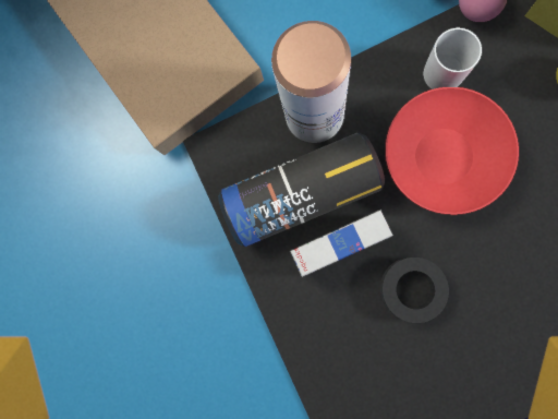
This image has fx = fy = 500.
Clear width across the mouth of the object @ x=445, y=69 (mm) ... 35
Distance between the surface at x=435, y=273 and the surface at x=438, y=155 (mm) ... 105
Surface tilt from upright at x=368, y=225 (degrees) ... 90
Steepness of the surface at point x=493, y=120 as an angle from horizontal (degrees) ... 46
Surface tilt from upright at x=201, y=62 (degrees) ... 90
